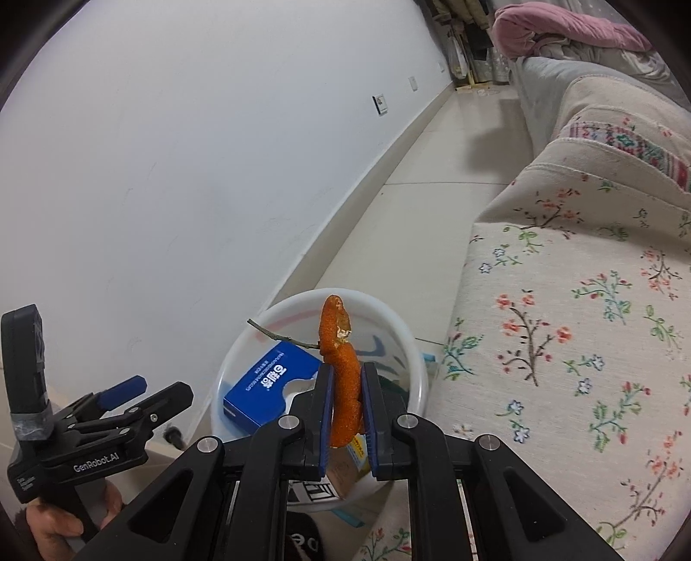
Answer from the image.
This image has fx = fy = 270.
(1) whether the point at (447, 226) is farther from the viewer than the point at (404, 128)
Solution: nope
(2) How far is the point at (482, 384) from where the picture was taken, in meters? Answer in a sentence.
Solution: I'd say 0.127 m.
(3) Which of these two is further from the camera: the point at (324, 441), the point at (234, 417)? Answer in a sentence.
Solution: The point at (234, 417) is further.
(4) The point at (399, 458) closer than 0.026 m to the lens?
Solution: nope
